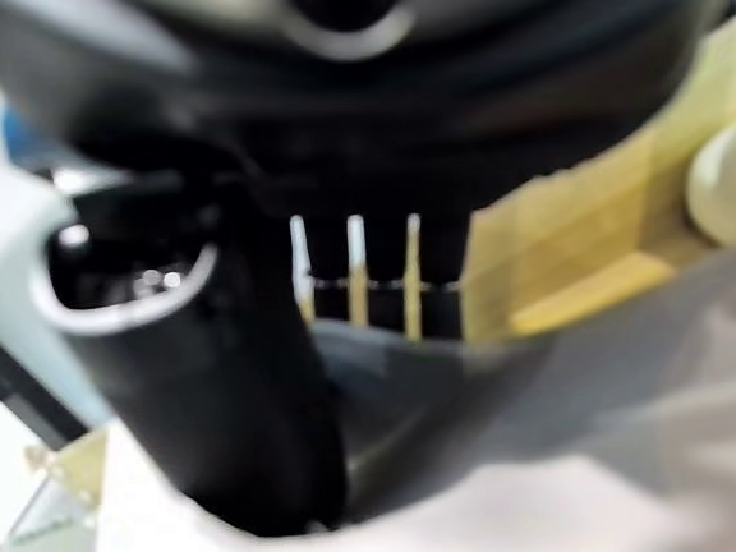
Q: How distant is the surface at (688,272) from the surface at (675,428)? Report lengths in millimetres. Tell me briefly.
A: About 36 millimeters.
Q: Tell me if the surface at (639,337) is nearer to the camera than 200 millimeters. Reply YES or NO.
A: YES
Q: Quick one: the surface at (525,372) or the surface at (406,72), which is farther out from the camera? Tell me briefly.
A: the surface at (525,372)
Q: Depth-wise, which is further back, the surface at (280,68) or the surface at (675,428)? Tell me briefly.
A: The surface at (675,428) is further.
Q: I need to know if the surface at (698,336) is closer than 30 millimeters to the camera. Reply YES or NO.
A: NO
